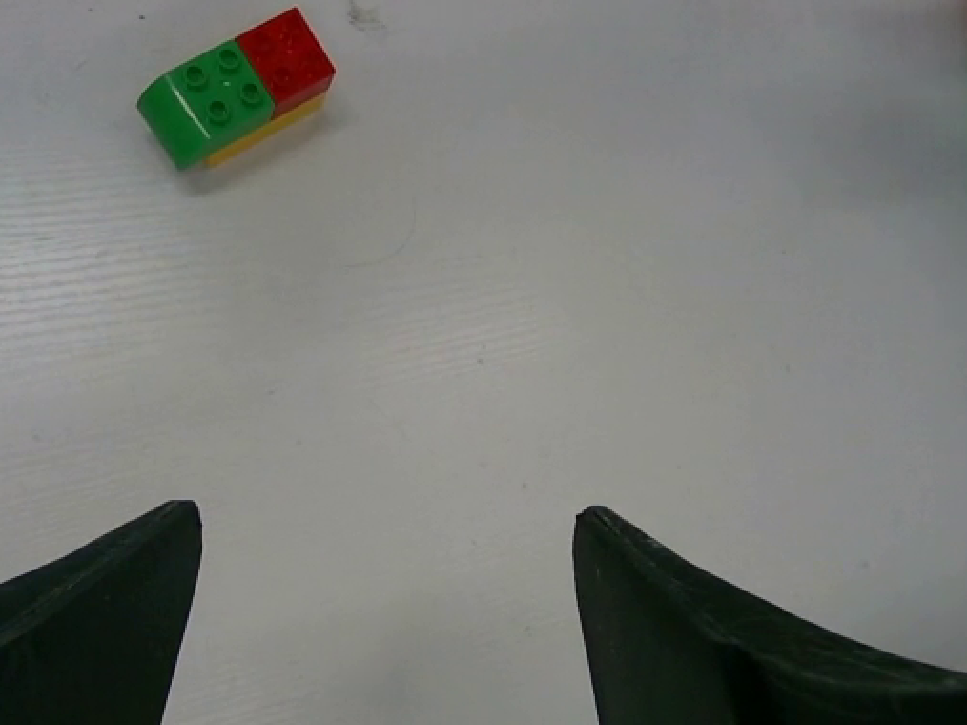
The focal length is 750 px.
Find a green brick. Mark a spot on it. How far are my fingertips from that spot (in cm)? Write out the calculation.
Where the fingertips would meet: pixel (381, 519), depth ≈ 14.9 cm
Green brick: pixel (210, 100), depth ≈ 30.1 cm
Ahead = object depth - fingertip depth = 30.1 - 14.9 = 15.2 cm
Right of the fingertips ≈ -7.5 cm
Down from the fingertips ≈ -15.3 cm
Straight-line distance = √(ahead² + right² + down²) = √(15.2² + (-7.5)² + (-15.3)²) = 22.8 cm
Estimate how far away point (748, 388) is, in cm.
42.5
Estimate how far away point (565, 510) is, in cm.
39.0
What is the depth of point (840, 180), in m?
0.447
